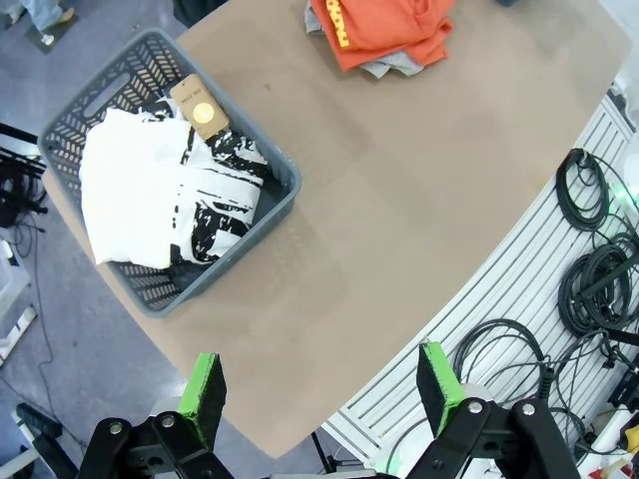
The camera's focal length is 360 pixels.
Find which of the spot at pixel <380, 18> and the spot at pixel <121, 199> lies farther from the camera.
the spot at pixel <380, 18>

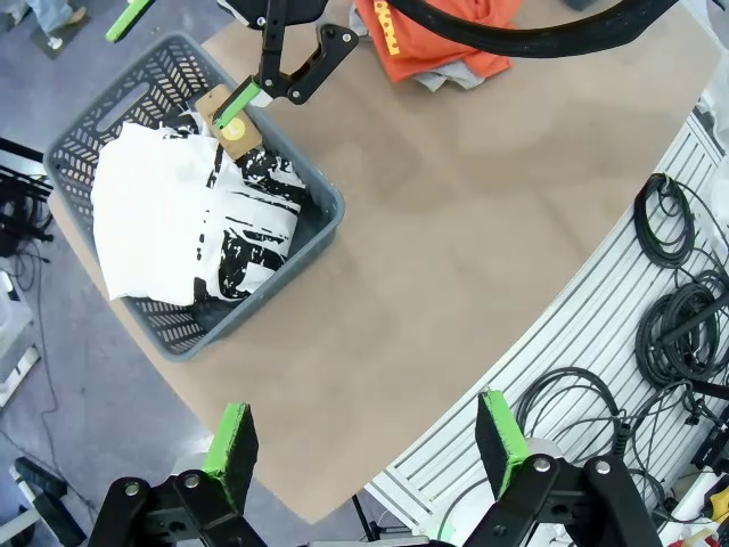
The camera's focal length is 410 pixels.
Find which of the spot at pixel <267, 304> and the spot at pixel <337, 530> lies farther from the camera.
the spot at pixel <337, 530>

